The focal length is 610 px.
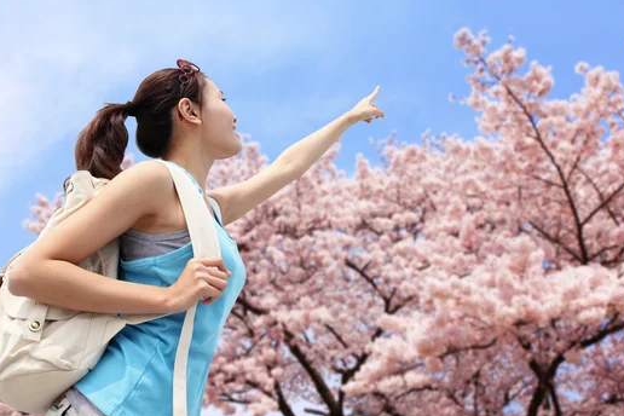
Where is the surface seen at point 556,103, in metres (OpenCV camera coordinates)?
(3.36, -1.44, 8.45)

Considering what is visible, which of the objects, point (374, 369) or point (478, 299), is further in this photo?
point (374, 369)

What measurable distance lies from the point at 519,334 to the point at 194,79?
5.92m

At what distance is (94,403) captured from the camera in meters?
1.30

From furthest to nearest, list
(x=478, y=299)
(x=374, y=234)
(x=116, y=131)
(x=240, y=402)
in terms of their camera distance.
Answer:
(x=374, y=234) → (x=240, y=402) → (x=478, y=299) → (x=116, y=131)

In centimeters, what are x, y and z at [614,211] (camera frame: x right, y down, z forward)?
(443, 4, 905)

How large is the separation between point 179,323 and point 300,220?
10042 mm

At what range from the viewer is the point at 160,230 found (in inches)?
58.2

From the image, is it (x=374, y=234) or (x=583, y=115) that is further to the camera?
(x=374, y=234)

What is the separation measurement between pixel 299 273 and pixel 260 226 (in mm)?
1129

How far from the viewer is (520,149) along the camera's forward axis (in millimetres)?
8257

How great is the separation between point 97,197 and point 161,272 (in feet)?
0.74

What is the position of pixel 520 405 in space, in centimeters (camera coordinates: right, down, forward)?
(343, 325, 1021)

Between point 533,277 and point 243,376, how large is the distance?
550 centimetres

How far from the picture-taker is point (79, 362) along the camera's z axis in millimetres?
1293

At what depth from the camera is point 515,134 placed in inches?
322

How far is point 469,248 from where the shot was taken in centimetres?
868

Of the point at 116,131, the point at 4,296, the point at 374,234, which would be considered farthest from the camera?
the point at 374,234

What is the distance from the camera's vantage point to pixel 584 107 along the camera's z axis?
8.42 metres

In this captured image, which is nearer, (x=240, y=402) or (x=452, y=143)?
(x=240, y=402)

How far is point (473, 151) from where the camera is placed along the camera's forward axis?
368 inches

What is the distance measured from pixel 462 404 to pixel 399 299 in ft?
7.75

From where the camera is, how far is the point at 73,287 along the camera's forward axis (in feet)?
4.27
